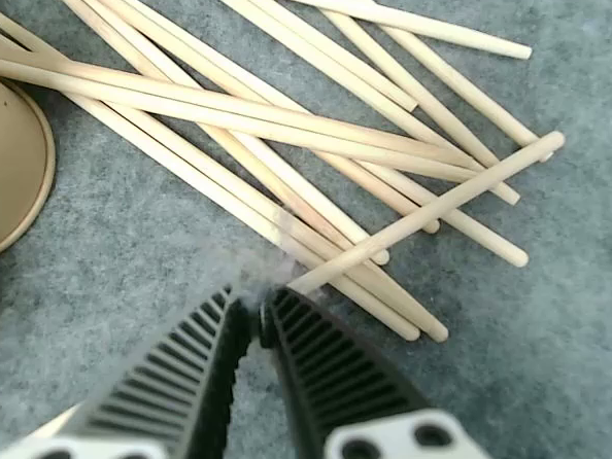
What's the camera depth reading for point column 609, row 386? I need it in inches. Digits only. 5.9
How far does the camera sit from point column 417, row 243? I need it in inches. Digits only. 6.0
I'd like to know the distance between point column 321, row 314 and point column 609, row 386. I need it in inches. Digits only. 4.2
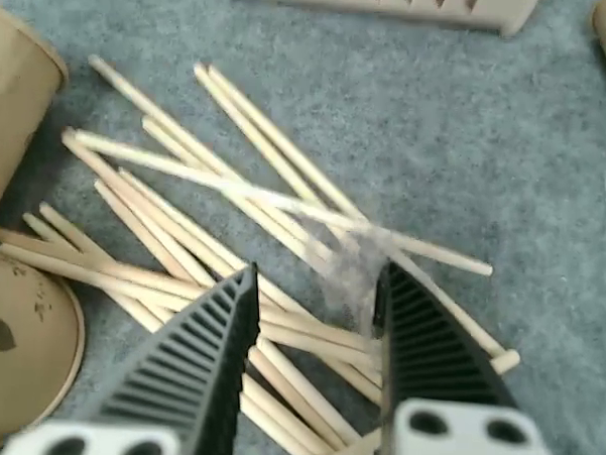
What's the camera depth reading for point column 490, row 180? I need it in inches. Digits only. 8.6
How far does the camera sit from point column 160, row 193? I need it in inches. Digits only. 8.4
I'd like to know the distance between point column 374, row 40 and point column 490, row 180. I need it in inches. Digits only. 3.8
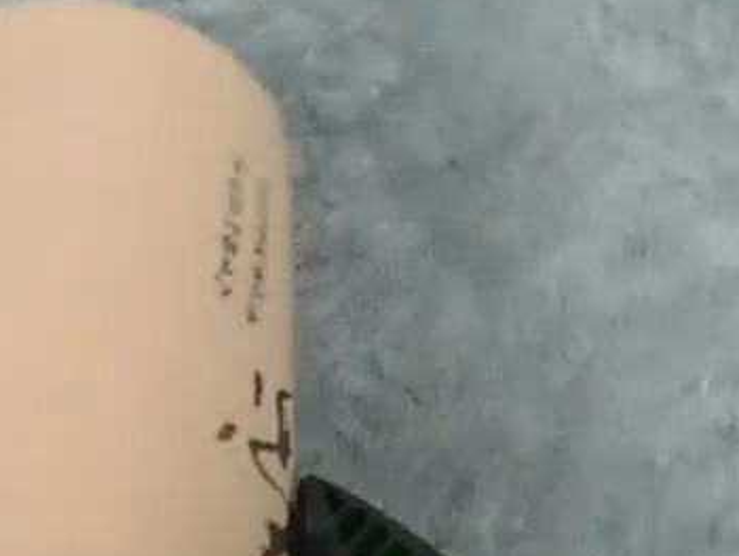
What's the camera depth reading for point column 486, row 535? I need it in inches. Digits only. 7.1
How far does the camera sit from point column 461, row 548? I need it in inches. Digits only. 7.0
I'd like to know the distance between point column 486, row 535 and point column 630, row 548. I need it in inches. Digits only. 1.2
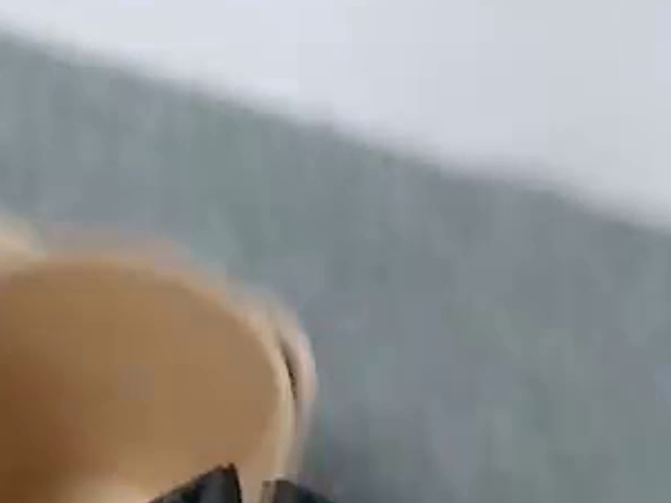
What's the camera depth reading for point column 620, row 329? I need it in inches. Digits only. 16.9
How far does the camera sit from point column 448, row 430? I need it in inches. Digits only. 14.9
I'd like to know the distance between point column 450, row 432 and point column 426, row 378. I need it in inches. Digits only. 1.0
